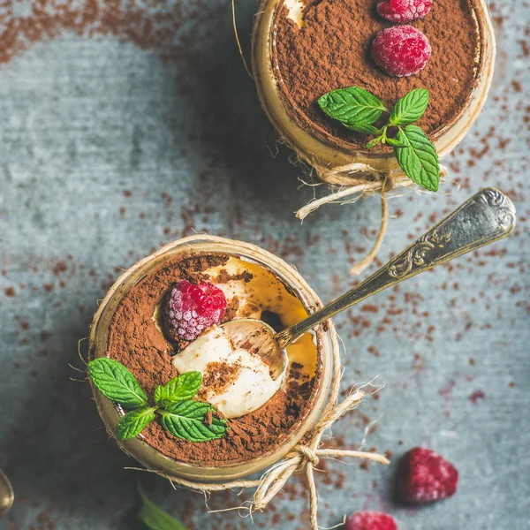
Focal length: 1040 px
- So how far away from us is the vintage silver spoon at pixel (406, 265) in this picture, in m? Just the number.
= 0.355
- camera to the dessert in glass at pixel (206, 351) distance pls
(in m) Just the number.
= 0.368
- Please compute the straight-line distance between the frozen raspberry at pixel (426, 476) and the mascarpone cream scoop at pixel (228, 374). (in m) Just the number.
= 0.107
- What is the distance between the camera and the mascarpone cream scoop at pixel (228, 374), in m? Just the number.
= 0.369
